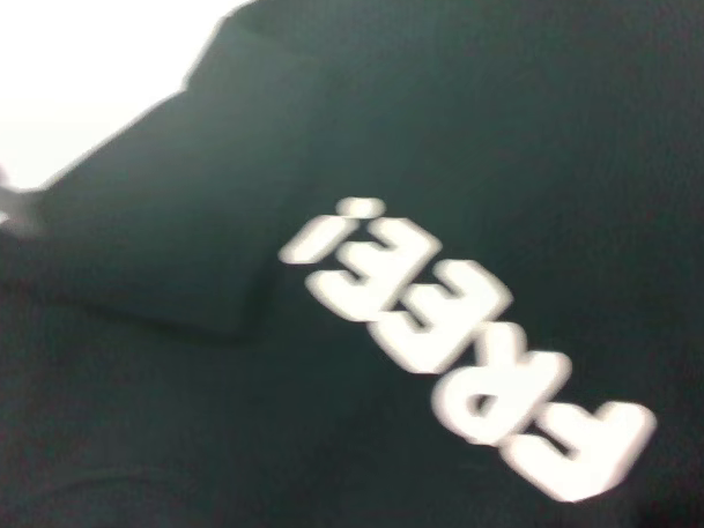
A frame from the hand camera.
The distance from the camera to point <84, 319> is 381 mm.
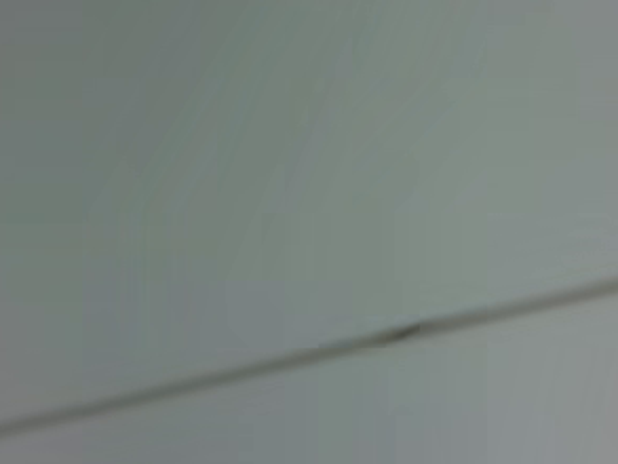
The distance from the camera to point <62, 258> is 422 mm.
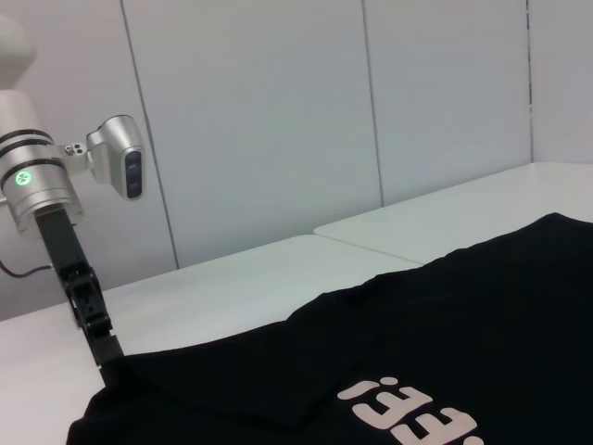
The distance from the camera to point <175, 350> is 556 mm.
